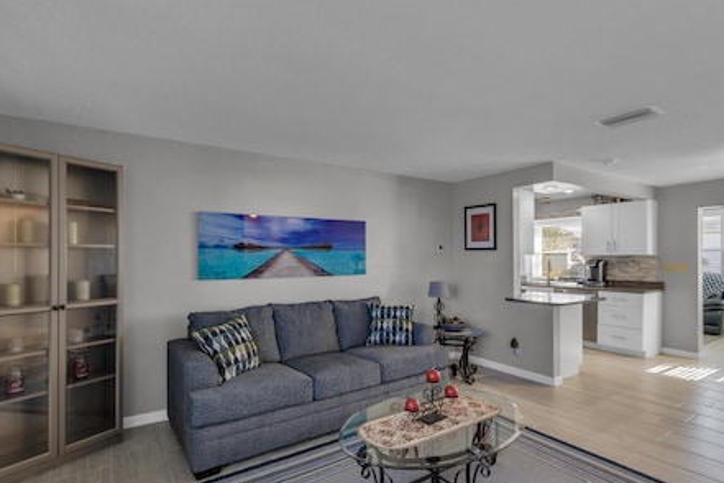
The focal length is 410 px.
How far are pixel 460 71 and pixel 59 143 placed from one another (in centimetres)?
291

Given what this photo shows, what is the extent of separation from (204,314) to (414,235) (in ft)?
9.21

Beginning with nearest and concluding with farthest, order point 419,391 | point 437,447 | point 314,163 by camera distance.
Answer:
point 437,447, point 419,391, point 314,163

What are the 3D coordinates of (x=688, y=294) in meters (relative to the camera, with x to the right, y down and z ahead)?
(4.34, 0.72, 5.72)

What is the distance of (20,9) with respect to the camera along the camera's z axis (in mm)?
1664

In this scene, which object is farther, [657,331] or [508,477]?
[657,331]

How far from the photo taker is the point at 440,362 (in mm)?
3837

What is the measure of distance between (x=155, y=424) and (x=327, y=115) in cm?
282

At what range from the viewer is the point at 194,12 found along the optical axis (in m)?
1.72

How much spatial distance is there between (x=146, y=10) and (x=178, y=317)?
2.48m

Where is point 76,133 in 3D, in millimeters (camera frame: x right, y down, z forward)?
(-2211, -825, 3069)

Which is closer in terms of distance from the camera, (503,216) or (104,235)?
(104,235)

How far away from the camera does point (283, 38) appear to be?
76.1 inches

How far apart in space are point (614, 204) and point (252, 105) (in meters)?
5.58

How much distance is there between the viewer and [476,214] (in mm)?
5264

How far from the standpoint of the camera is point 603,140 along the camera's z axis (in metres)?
3.67

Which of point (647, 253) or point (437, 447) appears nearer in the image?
point (437, 447)

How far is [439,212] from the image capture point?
5.47 metres

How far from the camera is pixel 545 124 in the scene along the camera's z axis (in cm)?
323

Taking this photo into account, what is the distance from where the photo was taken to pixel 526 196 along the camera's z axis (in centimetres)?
497

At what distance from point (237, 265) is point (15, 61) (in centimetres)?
213

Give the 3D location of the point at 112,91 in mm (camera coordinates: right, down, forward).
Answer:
(-1549, -925, 2480)

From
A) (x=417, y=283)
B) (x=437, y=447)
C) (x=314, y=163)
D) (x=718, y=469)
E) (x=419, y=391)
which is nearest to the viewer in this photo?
(x=437, y=447)
